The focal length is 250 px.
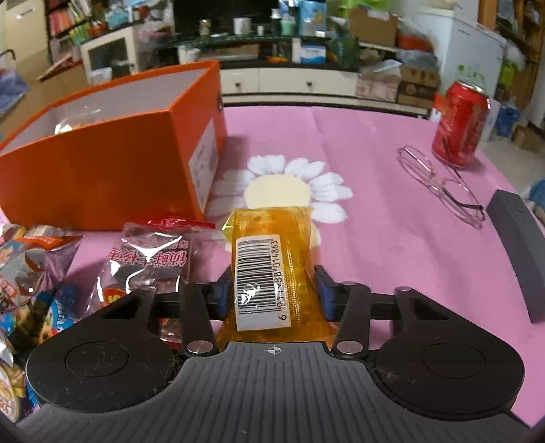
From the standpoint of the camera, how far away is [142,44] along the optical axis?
3.970 ft

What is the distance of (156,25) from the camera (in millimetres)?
1195

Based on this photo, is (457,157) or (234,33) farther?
(234,33)

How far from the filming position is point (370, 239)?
0.197 m

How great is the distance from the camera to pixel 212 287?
0.315 ft

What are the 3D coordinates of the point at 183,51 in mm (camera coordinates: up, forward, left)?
(974, 1224, 566)

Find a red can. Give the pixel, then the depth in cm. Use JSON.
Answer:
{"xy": [460, 123], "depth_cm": 24.7}

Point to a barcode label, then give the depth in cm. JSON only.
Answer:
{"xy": [269, 273], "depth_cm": 11.7}

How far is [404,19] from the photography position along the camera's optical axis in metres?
1.168

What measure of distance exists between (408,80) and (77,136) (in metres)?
1.626

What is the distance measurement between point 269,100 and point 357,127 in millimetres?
1184

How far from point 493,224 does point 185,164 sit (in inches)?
12.19

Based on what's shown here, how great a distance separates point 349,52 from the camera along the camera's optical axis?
1145mm

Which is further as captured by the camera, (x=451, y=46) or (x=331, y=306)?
(x=451, y=46)

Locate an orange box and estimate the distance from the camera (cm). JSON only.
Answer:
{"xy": [112, 160], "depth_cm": 14.7}

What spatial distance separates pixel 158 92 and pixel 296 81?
1.235m

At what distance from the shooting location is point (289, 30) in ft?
3.906

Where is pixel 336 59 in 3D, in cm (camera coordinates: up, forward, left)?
(87.8, 122.6, -32.8)

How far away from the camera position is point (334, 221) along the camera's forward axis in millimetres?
211

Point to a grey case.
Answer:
[518,252]

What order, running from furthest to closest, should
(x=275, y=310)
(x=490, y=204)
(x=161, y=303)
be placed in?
(x=490, y=204) > (x=275, y=310) > (x=161, y=303)
